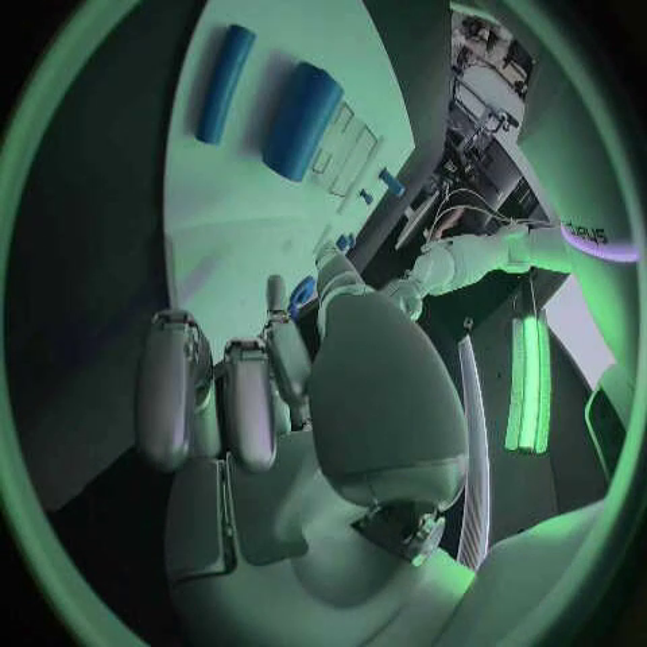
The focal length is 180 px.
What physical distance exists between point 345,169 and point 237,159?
0.111 m

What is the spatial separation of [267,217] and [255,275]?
61 mm

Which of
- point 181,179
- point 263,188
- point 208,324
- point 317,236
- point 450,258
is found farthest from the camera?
point 450,258

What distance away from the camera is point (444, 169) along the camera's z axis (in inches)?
20.67

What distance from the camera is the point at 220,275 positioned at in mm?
155

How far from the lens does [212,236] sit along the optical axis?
123 mm

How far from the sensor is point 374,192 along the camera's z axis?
28.4 centimetres

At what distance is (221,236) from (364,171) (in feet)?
0.640

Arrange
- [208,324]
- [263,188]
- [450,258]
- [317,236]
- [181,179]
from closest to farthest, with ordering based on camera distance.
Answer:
1. [181,179]
2. [263,188]
3. [208,324]
4. [317,236]
5. [450,258]

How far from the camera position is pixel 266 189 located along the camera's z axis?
0.437 ft

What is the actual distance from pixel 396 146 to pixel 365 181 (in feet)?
0.271

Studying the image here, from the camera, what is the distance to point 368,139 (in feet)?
0.473

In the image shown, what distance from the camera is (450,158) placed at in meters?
0.475

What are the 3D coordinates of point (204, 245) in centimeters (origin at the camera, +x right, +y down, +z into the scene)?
(-9.1, -4.9, 12.2)

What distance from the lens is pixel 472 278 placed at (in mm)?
384

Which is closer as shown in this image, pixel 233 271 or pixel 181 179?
pixel 181 179

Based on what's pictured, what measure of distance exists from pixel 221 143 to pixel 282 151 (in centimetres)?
3.9

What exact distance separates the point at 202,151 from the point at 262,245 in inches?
4.04

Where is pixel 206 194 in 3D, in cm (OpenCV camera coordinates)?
(-7.6, -7.0, 9.7)

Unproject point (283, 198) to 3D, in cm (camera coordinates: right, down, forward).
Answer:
(-3.3, -9.5, 15.5)

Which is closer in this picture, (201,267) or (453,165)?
(201,267)

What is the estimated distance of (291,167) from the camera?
0.101 m
